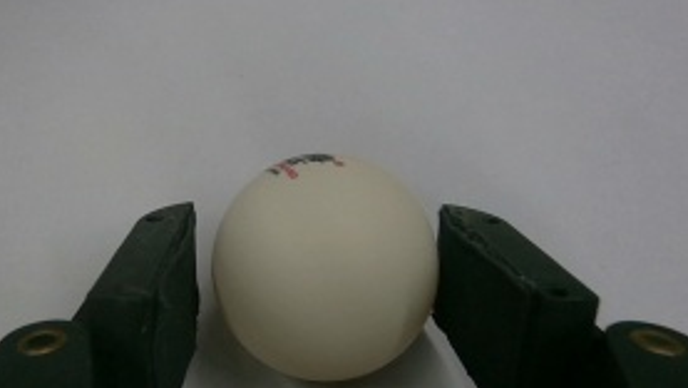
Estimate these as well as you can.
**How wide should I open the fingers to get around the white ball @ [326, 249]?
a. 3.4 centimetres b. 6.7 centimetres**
a

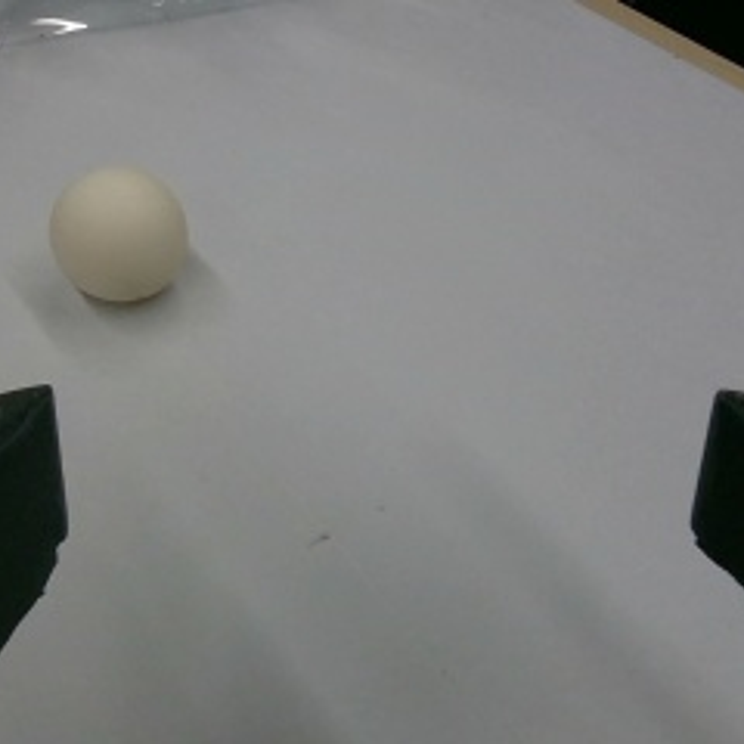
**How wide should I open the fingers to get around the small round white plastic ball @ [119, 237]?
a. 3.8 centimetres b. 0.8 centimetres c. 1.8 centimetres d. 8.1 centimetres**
a

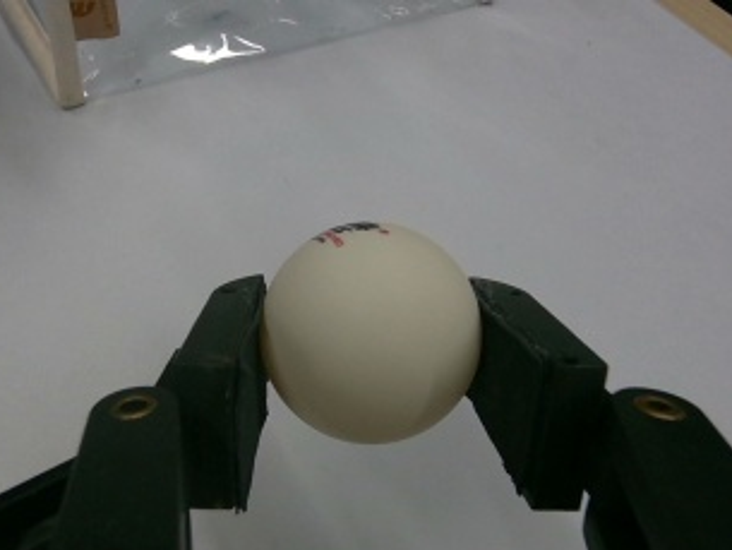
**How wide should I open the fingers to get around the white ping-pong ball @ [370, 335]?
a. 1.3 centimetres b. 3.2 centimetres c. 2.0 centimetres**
b

